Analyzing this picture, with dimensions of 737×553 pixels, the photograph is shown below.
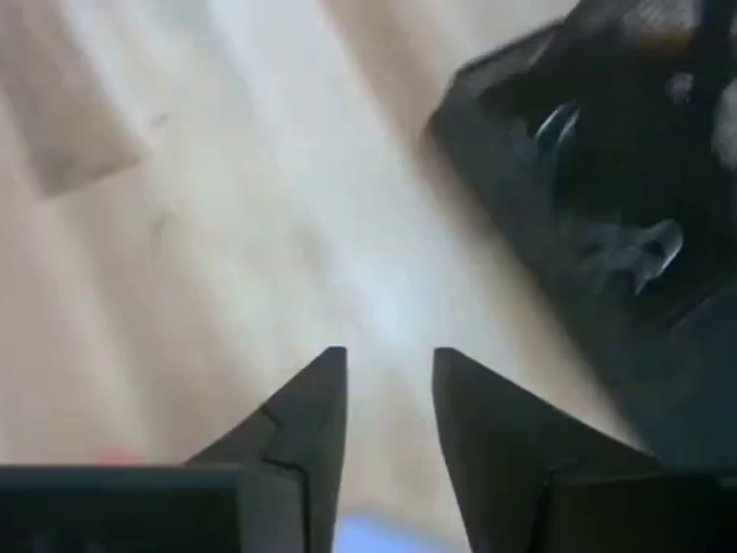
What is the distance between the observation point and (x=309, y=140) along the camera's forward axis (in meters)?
0.198

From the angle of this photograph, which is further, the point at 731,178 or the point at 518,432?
the point at 731,178

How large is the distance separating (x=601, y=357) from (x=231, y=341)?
0.434 ft

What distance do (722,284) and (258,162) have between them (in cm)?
16.4

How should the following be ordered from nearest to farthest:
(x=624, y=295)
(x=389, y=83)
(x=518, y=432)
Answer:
(x=518, y=432)
(x=624, y=295)
(x=389, y=83)

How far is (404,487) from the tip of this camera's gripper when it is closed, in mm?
86

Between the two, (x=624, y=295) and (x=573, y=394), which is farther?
(x=573, y=394)

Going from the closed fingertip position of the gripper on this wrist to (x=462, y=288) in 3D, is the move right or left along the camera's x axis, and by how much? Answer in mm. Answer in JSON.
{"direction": "right", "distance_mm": 31}

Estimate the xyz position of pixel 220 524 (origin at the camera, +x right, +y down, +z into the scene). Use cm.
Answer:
(-1.1, 1.8, 3.6)

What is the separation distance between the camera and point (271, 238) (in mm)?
187

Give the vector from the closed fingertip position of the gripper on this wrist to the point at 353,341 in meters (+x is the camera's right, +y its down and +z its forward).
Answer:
(-0.011, 0.005, 0.074)

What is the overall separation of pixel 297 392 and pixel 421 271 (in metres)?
0.119

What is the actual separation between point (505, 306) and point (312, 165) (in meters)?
0.093

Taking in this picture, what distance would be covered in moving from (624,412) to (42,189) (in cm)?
23.1

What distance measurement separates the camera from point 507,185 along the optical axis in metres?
0.174

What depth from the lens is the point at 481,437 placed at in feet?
0.260

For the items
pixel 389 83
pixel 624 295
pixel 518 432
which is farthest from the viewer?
pixel 389 83

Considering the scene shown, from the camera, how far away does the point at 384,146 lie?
20.2 cm

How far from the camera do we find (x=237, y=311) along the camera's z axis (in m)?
0.179

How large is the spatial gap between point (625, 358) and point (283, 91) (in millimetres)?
167

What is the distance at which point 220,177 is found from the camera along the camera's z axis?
18.9cm

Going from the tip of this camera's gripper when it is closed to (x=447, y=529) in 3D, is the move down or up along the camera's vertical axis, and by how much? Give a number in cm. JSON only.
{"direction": "down", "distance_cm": 6.9}

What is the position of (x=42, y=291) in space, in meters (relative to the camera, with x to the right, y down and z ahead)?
(-0.115, 0.005, 0.170)

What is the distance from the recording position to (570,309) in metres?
0.179

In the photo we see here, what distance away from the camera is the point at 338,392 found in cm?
8.4

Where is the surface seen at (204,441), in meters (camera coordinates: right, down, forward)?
(-0.056, 0.056, 0.168)
